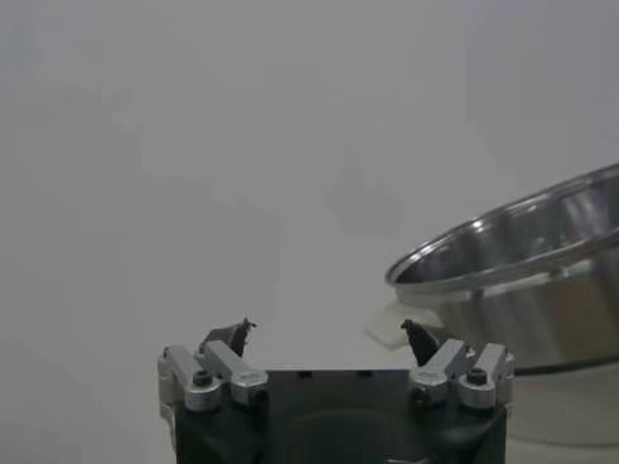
> Identify whichever of point 617,381 and point 129,319 lies farther from the camera.
(A) point 129,319 (B) point 617,381
A
> Identify whichever of point 5,58 and point 516,368 lies farther from the camera.
(A) point 5,58 (B) point 516,368
A
> Report the depth value at point 119,187.
(A) 94.1 inches (B) 46.9 inches (C) 188.6 inches (D) 23.4 inches
D
> Point 312,301 — depth?
(A) 15.5 inches (B) 25.5 inches
B
> What's the camera's distance to point 98,366?
(A) 23.0 inches (B) 12.9 inches
A
